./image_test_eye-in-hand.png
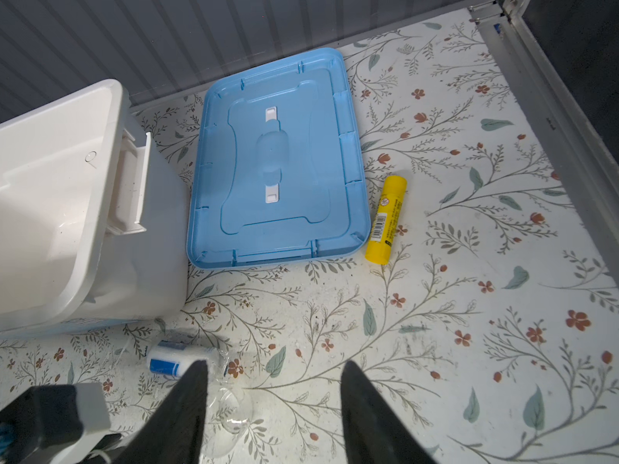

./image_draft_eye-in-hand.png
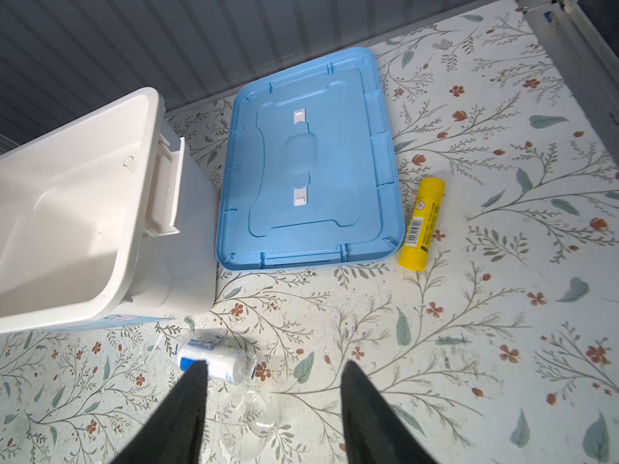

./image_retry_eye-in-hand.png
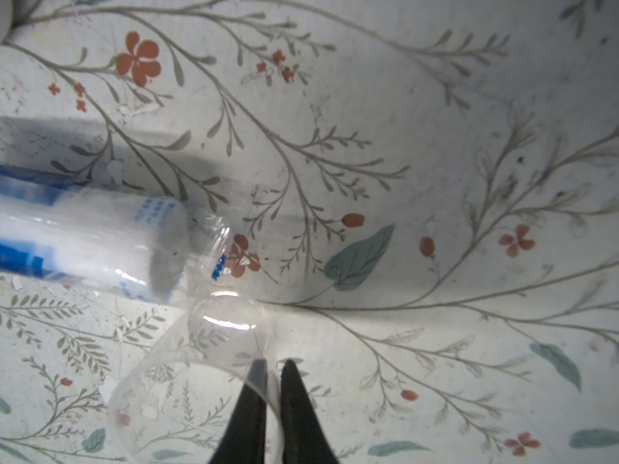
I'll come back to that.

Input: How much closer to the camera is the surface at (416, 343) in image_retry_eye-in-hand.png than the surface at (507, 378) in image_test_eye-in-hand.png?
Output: 135 millimeters
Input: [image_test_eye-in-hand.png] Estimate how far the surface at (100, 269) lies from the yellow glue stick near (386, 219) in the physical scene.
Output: 280 millimeters
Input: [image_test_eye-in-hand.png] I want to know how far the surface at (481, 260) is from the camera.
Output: 297 millimeters
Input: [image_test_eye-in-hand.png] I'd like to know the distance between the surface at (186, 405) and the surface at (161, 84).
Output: 612 millimeters
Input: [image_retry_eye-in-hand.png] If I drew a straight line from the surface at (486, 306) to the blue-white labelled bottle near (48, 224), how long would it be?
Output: 163 millimeters
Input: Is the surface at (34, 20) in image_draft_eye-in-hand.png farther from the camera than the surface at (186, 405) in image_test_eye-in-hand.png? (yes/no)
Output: Yes
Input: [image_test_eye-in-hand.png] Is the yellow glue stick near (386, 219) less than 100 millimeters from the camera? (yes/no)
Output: No
